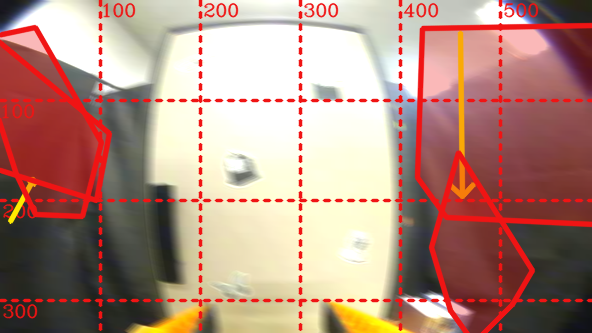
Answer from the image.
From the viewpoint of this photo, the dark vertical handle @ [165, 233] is 237 mm away.
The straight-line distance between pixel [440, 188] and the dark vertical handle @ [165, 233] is 1027 mm.
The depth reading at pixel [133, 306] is 606 mm.
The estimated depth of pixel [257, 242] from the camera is 269 mm.
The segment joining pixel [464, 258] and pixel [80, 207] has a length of 1683 mm.
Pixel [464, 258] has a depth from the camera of 706 mm.
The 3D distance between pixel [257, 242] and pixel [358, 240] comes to 134 mm.
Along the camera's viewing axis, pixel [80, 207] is 673 mm out.
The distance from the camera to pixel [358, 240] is 287 mm.
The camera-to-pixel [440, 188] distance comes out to 882 mm.
